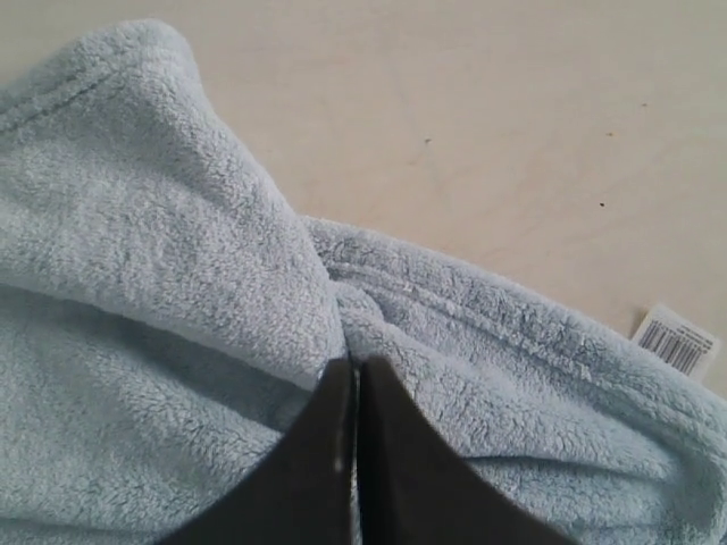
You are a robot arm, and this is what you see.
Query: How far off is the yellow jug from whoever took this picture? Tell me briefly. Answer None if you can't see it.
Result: None
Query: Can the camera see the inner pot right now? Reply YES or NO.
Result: NO.
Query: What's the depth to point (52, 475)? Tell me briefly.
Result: Roughly 184 mm from the viewpoint.
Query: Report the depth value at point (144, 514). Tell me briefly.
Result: Approximately 179 mm.
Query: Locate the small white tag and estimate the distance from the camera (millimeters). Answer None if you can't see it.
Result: (676, 338), 220 mm
